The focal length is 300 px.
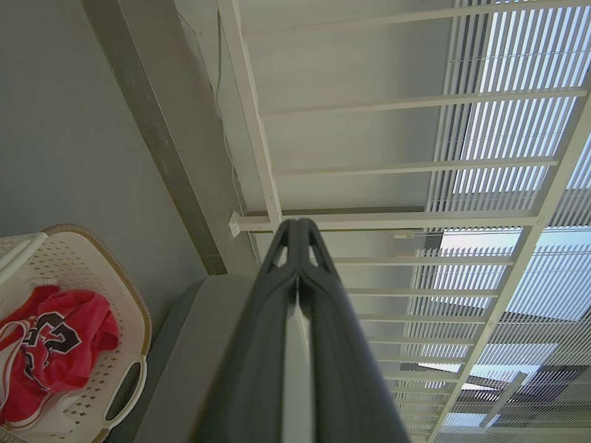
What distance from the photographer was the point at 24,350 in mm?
373

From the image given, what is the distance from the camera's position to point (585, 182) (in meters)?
0.990

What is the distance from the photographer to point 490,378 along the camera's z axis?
5.613 ft

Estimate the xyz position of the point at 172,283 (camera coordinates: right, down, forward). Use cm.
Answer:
(-34.0, 17.2, 82.4)

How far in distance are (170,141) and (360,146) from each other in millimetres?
633

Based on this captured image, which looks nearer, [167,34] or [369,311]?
[167,34]

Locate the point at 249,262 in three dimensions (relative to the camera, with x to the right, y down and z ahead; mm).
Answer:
(-196, 169, 1254)

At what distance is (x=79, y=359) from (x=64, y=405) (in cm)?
6.6

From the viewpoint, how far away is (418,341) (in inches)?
54.63

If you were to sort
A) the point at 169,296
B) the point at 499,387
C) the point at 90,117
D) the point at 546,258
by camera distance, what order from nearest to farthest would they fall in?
1. the point at 90,117
2. the point at 169,296
3. the point at 546,258
4. the point at 499,387

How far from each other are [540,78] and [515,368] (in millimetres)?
1561

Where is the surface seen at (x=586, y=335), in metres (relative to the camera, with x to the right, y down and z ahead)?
(1.381, 0.540, 1.424)

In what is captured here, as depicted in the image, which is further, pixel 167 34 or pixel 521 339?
pixel 521 339

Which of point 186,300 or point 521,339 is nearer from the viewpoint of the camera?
point 186,300

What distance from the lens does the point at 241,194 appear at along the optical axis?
1.170m

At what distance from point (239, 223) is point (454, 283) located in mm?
867

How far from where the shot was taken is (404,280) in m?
1.258

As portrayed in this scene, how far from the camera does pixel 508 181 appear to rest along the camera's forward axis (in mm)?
939

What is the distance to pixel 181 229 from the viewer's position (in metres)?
0.867

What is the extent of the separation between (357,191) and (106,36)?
2.771 feet

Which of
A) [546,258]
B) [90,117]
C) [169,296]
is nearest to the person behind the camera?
[90,117]

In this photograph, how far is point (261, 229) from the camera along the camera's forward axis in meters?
1.069

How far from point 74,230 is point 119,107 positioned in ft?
1.251
